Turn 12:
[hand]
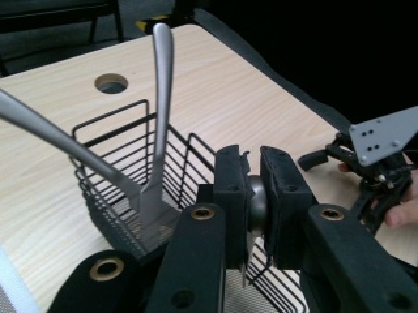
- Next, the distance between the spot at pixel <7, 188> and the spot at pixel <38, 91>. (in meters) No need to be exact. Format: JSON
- {"result_m": 0.16}
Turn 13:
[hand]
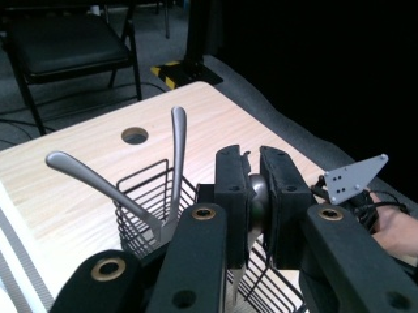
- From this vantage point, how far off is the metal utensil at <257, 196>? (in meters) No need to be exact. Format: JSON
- {"result_m": 0.09}
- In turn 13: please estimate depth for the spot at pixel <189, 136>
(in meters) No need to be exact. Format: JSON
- {"result_m": 0.57}
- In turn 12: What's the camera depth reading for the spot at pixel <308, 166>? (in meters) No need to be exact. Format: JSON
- {"result_m": 0.39}
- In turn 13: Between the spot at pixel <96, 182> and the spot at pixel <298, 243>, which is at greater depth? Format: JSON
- {"result": "spot at pixel <96, 182>"}
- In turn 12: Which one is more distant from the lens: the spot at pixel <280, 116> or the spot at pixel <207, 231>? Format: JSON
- {"result": "spot at pixel <280, 116>"}
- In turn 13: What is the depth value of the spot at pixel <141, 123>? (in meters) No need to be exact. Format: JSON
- {"result_m": 0.58}
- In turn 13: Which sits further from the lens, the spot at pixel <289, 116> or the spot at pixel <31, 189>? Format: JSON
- {"result": "spot at pixel <289, 116>"}
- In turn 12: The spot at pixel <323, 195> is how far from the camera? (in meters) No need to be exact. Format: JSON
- {"result_m": 0.38}
